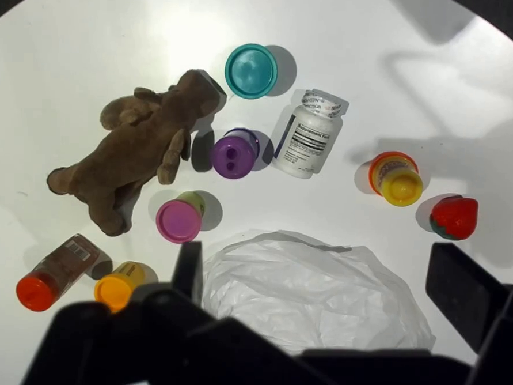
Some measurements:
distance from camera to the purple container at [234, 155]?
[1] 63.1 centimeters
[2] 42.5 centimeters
[2]
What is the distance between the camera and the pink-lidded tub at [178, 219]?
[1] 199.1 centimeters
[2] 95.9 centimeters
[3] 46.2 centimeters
[3]
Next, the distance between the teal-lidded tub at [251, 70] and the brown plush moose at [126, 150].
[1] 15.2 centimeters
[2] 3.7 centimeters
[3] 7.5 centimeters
[1]
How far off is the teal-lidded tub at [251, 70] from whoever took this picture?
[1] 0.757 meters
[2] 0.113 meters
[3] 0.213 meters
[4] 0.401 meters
[4]
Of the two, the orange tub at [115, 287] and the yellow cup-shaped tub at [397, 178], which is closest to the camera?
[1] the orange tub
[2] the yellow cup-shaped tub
[2]
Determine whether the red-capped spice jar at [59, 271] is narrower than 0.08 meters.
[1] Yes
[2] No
[1]
